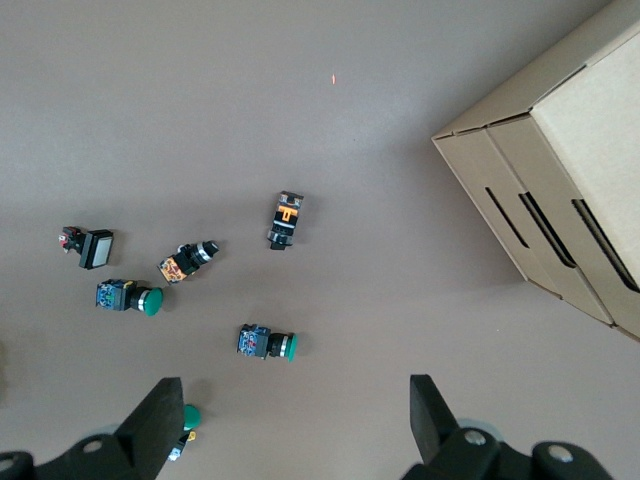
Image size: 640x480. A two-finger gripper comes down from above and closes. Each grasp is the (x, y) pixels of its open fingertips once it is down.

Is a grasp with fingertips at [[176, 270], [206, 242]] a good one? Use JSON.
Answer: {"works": false, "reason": "too_narrow"}

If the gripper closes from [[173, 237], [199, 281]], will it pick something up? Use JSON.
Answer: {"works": true}

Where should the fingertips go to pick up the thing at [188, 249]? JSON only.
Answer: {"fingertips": [[178, 239], [204, 273]]}

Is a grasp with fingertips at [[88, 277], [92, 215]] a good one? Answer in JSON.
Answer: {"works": true}

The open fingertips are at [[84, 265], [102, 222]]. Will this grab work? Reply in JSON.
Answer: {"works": true}

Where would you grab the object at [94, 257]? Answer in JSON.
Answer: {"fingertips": [[69, 260], [114, 223]]}

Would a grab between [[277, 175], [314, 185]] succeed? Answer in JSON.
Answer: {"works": false, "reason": "misses"}

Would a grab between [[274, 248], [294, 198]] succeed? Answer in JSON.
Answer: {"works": false, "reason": "finger_hits_object"}

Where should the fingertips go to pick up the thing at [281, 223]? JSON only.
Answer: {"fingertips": [[267, 216], [304, 226]]}

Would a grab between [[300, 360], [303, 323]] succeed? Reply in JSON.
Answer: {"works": false, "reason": "slips"}

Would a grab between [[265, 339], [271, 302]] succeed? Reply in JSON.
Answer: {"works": false, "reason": "finger_hits_object"}

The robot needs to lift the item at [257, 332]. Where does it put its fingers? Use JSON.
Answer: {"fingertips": [[268, 362], [269, 316]]}

